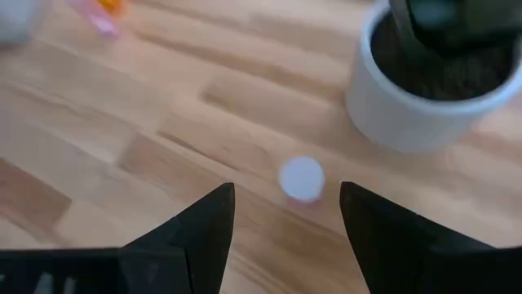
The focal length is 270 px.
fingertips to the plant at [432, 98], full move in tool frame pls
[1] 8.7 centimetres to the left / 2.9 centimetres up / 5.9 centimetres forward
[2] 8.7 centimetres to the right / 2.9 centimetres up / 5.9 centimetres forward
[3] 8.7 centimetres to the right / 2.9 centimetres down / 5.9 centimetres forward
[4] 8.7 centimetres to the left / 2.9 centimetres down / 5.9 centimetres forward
2

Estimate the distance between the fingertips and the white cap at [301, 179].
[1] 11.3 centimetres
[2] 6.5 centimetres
1

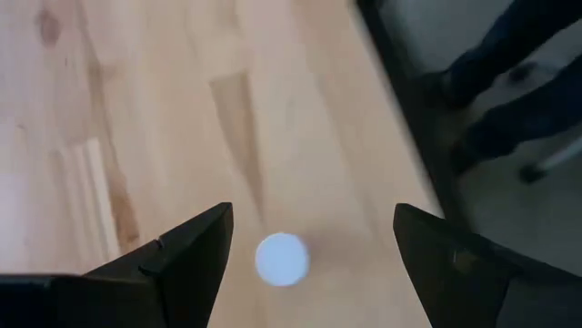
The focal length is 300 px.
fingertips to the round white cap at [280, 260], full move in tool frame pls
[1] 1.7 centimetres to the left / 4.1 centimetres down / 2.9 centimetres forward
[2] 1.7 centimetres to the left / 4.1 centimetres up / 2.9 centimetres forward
1

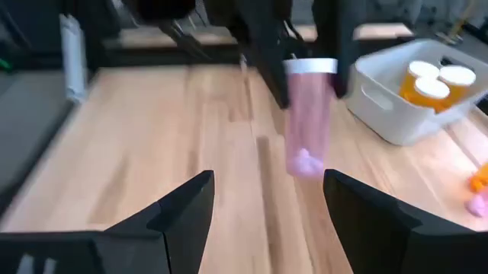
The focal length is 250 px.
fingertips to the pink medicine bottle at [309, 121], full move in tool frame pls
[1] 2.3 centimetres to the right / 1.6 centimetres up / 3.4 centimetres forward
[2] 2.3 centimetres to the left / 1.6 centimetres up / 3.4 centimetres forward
1

